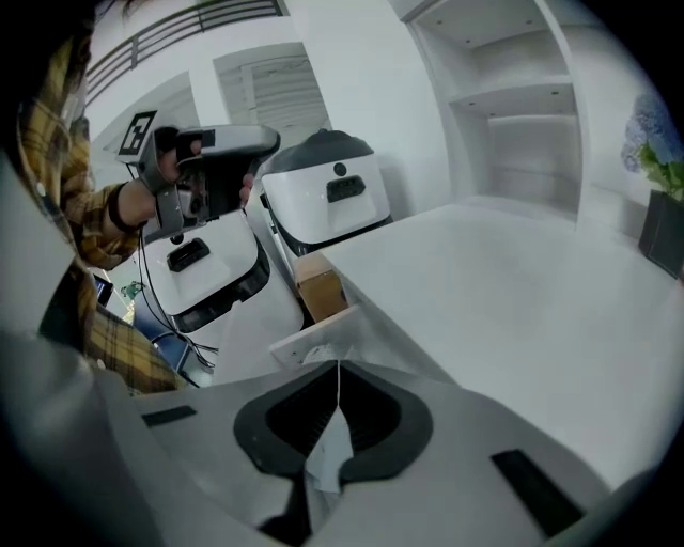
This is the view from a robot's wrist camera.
As far as I can tell, the spot at pixel <430, 174> is 57.0 cm from the camera.
Out of the spot at pixel <330, 138> and the spot at pixel <487, 239>, the one further from the camera is the spot at pixel <330, 138>.
The distance between the lens and the spot at pixel <386, 249> is 21.3 cm.
